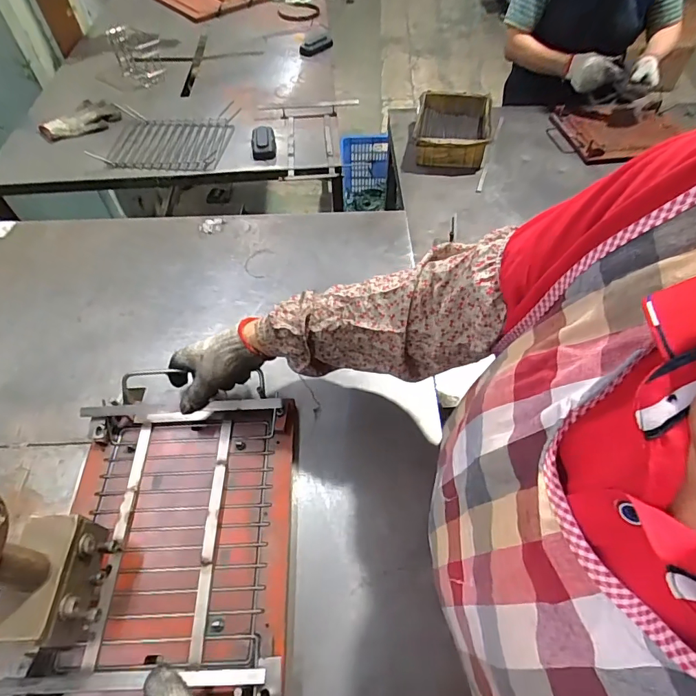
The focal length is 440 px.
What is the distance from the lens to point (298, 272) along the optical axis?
0.70 meters

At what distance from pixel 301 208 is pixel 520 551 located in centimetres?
210.5

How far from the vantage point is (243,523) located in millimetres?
470

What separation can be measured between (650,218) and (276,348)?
0.35 metres

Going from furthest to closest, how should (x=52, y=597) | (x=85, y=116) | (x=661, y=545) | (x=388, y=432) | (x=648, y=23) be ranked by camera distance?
(x=648, y=23)
(x=85, y=116)
(x=388, y=432)
(x=52, y=597)
(x=661, y=545)

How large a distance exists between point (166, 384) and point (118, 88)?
1031 mm

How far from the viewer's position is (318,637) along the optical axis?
1.382 feet

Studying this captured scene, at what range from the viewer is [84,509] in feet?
1.61

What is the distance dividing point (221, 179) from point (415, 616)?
2.948ft

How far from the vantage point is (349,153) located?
1913 millimetres

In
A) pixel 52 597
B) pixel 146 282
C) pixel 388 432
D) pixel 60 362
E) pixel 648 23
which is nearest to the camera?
pixel 52 597

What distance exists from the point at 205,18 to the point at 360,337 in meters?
1.50

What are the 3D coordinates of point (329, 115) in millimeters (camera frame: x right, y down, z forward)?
(-46, -560, 1063)

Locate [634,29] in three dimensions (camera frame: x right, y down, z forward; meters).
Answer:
(0.805, -0.896, 1.241)

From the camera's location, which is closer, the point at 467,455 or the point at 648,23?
the point at 467,455

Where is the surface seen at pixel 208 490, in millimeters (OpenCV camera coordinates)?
(-156, 159, 493)

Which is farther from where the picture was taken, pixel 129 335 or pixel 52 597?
pixel 129 335

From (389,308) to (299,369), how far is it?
12.3 cm

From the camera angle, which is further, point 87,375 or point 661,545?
point 87,375

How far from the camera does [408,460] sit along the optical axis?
52.8cm

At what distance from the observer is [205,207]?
6.709 feet

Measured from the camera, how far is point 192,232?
2.506 ft

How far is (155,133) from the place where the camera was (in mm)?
1029
